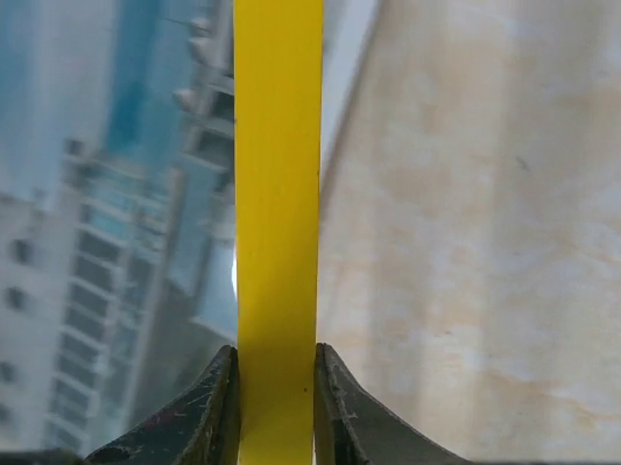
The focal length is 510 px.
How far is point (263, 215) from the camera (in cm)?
11.7
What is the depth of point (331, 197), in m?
0.251
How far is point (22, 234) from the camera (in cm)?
32.6
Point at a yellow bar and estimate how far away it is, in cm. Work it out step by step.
Location: (277, 175)
Edges: (237, 279), (317, 279)
Size in pixels = 317 - 237 = 80 px
True size ≈ 1.9 cm
Depth = focal length × true size / size in pixels = 510 × 1.9 / 80 = 12.1 cm
